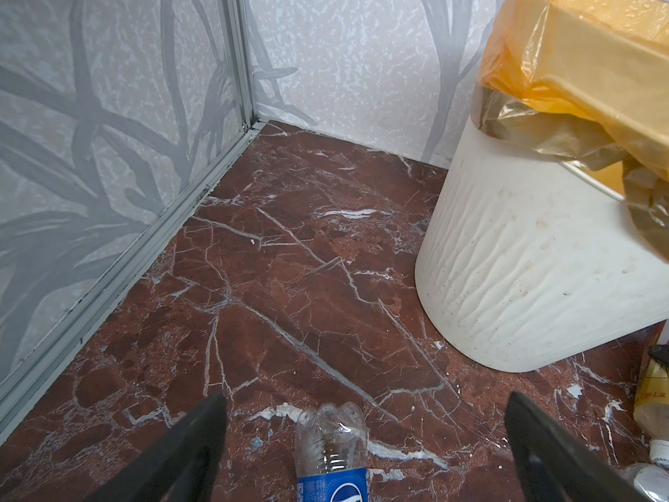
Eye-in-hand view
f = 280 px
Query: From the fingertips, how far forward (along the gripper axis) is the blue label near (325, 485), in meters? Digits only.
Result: 0.052
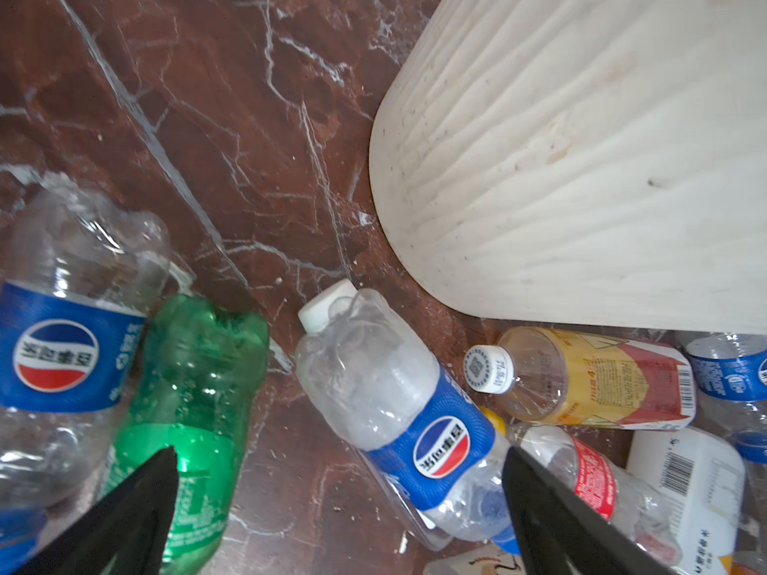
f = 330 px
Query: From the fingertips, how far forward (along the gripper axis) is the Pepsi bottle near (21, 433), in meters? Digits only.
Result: 0.029
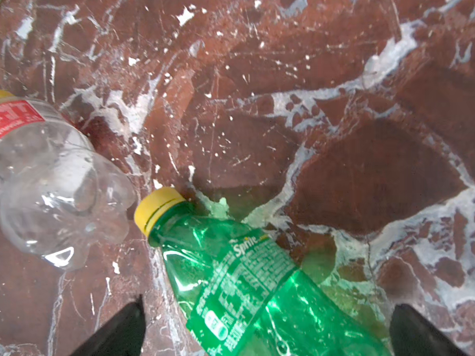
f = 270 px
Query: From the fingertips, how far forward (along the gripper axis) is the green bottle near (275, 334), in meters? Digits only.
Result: 0.013
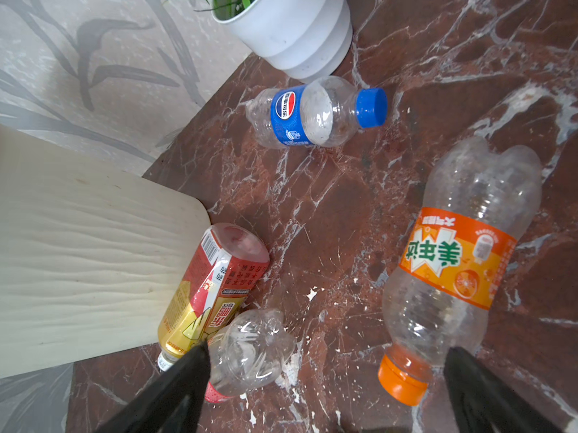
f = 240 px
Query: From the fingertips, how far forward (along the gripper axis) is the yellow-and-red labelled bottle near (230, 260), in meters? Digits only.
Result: 0.138
